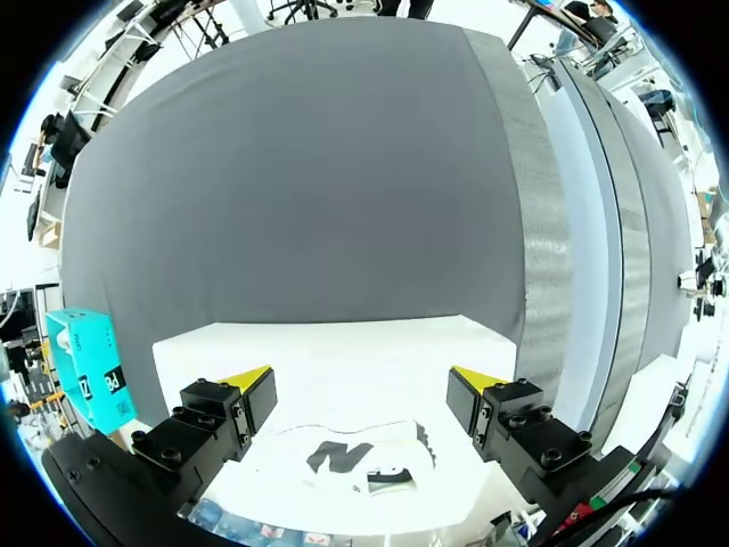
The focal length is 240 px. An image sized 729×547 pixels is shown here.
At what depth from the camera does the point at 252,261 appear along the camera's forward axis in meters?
0.321

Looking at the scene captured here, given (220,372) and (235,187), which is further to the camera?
(235,187)

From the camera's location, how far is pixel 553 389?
32.2 centimetres

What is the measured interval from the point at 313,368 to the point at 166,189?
43.5 centimetres

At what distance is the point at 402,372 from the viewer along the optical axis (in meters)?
0.186

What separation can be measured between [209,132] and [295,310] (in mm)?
368

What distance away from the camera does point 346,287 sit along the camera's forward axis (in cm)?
31.9

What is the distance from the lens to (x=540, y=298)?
1.032 ft

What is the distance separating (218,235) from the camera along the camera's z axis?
1.055 ft

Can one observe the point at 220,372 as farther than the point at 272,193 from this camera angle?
No

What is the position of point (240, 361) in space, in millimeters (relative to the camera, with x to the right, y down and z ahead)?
(-111, 75, 190)

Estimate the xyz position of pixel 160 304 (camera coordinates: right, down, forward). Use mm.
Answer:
(-378, 47, 329)

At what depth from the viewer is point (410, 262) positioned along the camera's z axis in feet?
1.038

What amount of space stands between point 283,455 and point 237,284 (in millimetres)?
271

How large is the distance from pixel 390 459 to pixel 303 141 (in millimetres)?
465

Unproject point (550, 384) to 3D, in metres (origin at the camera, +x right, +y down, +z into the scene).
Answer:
(0.359, 0.201, 0.322)

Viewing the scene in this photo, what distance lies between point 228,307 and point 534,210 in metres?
0.512

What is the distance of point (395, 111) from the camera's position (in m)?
0.309

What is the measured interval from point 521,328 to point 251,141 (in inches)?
20.74

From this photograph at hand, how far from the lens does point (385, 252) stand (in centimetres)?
31.7

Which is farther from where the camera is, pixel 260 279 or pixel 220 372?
pixel 260 279
